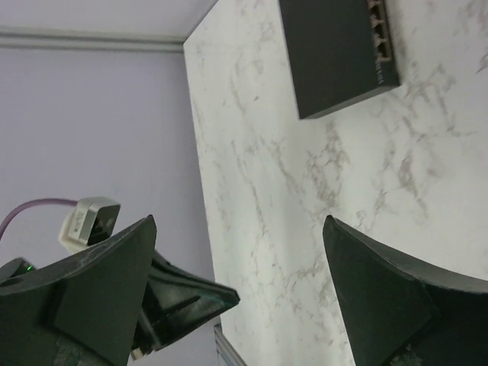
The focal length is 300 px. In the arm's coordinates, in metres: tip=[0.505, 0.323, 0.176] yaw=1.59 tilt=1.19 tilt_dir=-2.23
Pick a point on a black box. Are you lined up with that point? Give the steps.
Black box: pixel (339, 45)
Where the gripper would land if it went straight down: (433, 185)
Gap right in the picture ≈ -0.075 m
Gap up in the picture ≈ 0.107 m
Picture right, in the arm's axes = (cos(yaw), sin(yaw)) = (cos(1.59), sin(1.59)) = (-0.019, 1.000)
Picture up, in the arm's axes = (-sin(yaw), cos(yaw)) = (-1.000, -0.019)
Move = gap right × picture right + gap up × picture up = -0.075 × (-0.019, 1.000) + 0.107 × (-1.000, -0.019) = (-0.106, -0.077) m
New position = tip + move = (0.505, 0.323) + (-0.106, -0.077) = (0.399, 0.246) m
Distance to move = √((-0.106)² + (-0.077)²) = 0.131 m
Lined up (within 0.02 m)? 0.131 ≥ 0.02, so no
